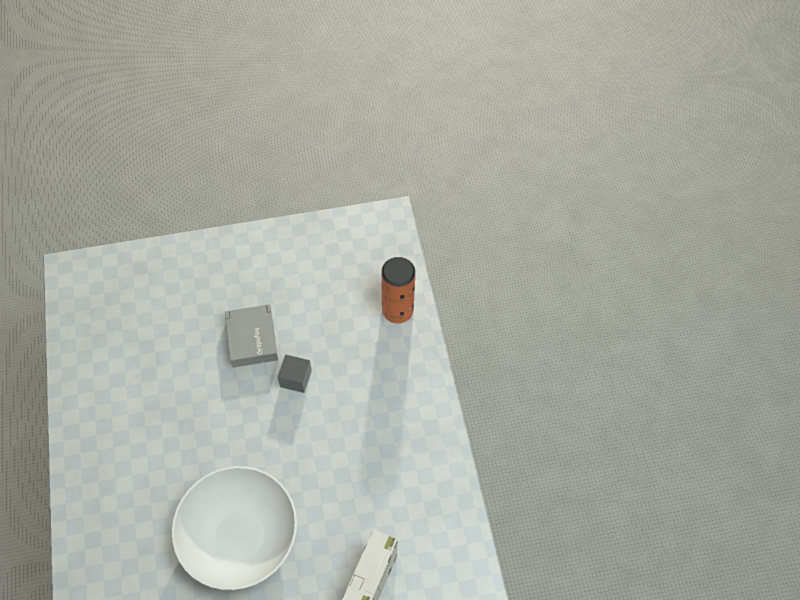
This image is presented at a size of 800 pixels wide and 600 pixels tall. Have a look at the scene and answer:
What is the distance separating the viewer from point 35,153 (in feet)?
8.391

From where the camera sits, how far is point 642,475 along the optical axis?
2149mm

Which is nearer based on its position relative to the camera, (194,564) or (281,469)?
(194,564)

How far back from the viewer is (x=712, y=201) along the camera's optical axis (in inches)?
98.63

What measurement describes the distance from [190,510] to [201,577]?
4.02 inches

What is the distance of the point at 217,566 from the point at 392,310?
47.2cm

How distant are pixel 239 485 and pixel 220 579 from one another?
0.453ft

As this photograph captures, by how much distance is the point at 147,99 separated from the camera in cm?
264.9

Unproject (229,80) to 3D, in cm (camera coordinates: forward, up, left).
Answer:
(268.5, 62.4, 48.5)

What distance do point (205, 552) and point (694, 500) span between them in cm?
120.9

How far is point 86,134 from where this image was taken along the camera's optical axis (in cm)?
259.0

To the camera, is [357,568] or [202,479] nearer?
[357,568]

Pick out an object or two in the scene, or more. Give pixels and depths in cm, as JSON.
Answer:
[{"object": "bowl", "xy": [234, 527], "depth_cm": 139.5}, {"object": "can", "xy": [398, 289], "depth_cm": 145.4}]

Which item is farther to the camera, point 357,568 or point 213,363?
point 213,363

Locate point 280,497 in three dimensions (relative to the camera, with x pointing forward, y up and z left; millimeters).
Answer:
(1385, -290, 175)

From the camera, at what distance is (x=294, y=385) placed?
4.863ft

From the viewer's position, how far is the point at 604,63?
2728 mm

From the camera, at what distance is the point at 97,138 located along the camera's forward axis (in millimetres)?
2584
